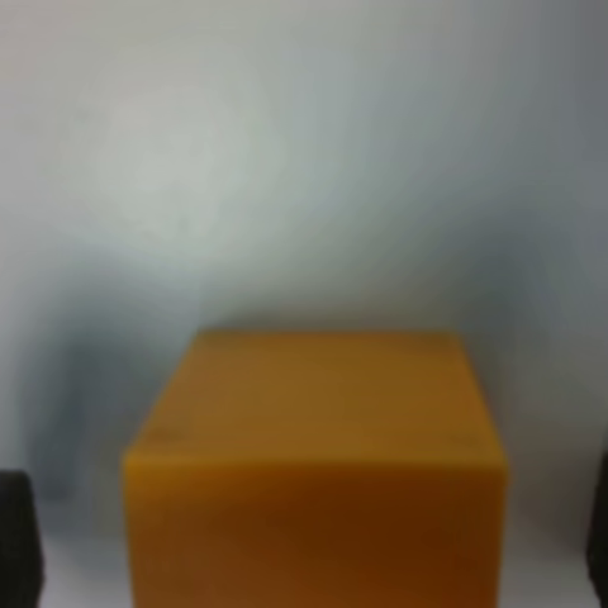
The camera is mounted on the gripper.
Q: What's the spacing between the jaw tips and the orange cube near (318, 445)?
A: I'd put it at 3.8 cm.
